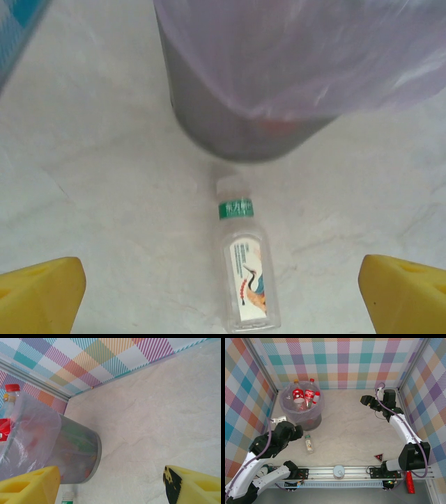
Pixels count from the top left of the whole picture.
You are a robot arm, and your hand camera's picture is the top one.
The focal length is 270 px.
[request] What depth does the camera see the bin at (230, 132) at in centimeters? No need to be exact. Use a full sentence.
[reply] The scene depth at the bin at (230, 132) is 28 centimetres.
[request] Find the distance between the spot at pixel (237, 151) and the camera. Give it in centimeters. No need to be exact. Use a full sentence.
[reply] The spot at pixel (237, 151) sits 33 centimetres from the camera.
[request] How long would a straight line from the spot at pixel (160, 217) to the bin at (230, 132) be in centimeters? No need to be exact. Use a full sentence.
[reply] Taking depth into account, the spot at pixel (160, 217) and the bin at (230, 132) are 14 centimetres apart.
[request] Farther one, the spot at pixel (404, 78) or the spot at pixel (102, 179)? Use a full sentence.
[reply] Of the spot at pixel (404, 78) and the spot at pixel (102, 179), the camera is farther from the spot at pixel (102, 179).
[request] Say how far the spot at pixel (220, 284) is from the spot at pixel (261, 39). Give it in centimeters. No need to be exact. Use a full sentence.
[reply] The straight-line distance between the spot at pixel (220, 284) and the spot at pixel (261, 39) is 28 centimetres.
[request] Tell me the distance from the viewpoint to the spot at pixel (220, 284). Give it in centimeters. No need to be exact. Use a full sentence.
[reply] Seen from the camera, the spot at pixel (220, 284) lies at a depth of 32 centimetres.
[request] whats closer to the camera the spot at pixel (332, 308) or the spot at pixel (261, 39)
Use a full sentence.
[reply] Of the spot at pixel (332, 308) and the spot at pixel (261, 39), nearest the camera position is the spot at pixel (261, 39).
